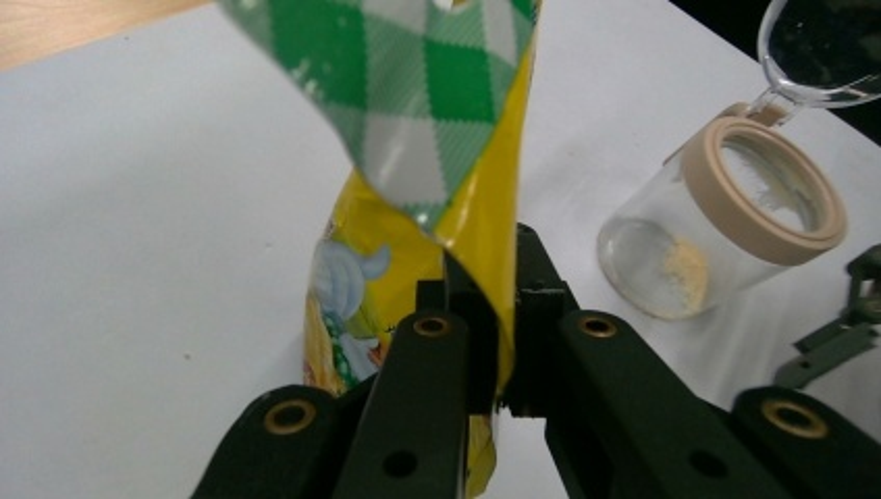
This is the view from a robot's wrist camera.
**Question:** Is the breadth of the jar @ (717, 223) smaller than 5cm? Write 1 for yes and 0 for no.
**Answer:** 0

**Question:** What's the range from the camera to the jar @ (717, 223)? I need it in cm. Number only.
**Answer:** 20.6

